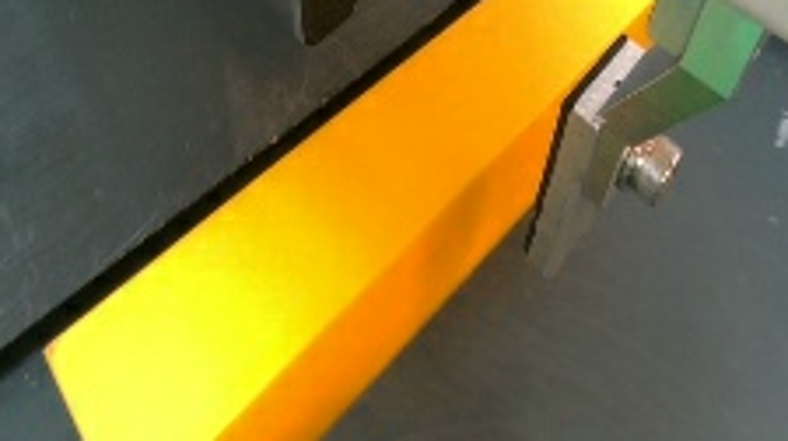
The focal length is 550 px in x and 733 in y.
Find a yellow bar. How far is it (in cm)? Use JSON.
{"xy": [197, 383], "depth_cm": 11.0}
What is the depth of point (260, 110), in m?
0.180
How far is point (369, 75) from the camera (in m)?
0.207
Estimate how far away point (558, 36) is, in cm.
16.6
